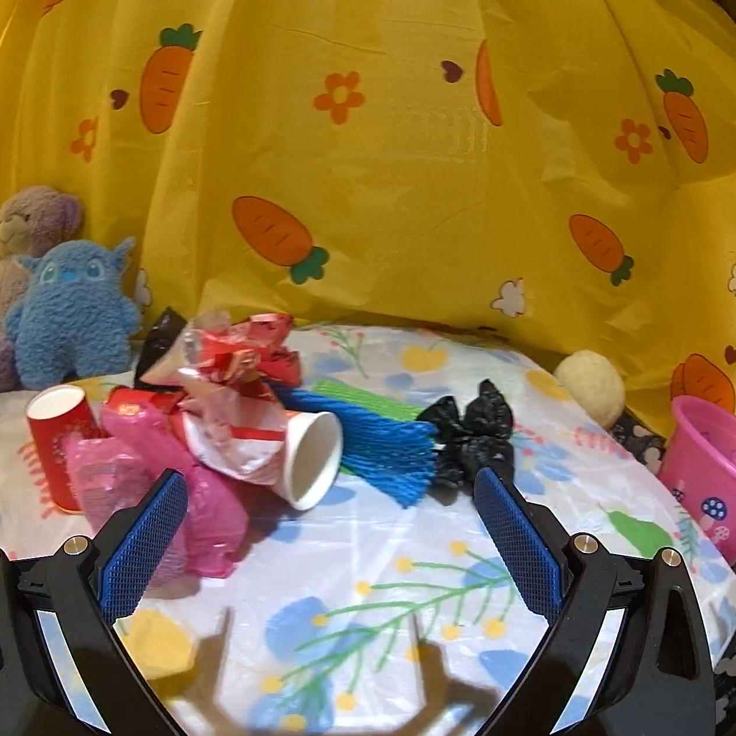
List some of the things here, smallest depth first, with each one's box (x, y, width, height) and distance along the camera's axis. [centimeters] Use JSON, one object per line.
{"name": "blue plastic bristle bundle", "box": [99, 473, 88, 152], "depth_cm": 6.4}
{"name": "blue plastic bristle bundle", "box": [473, 469, 89, 155], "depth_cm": 6.4}
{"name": "pink plastic bag", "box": [64, 436, 123, 150], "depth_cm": 15.2}
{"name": "red and white wrapper", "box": [142, 312, 159, 173], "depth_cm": 17.3}
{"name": "pink plastic bag", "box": [100, 404, 148, 174], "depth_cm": 17.8}
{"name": "red paper cup", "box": [26, 384, 80, 129], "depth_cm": 18.8}
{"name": "black plastic bag", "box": [417, 379, 97, 111], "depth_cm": 25.9}
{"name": "blue plastic bristle bundle", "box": [269, 383, 167, 125], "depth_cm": 26.9}
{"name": "black plastic bag", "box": [134, 307, 53, 85], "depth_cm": 32.2}
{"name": "green plastic strip", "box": [312, 379, 110, 43], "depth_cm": 33.3}
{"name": "blue plush toy", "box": [5, 238, 136, 152], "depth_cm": 34.7}
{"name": "cream plush ball", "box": [554, 350, 71, 79], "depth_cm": 44.6}

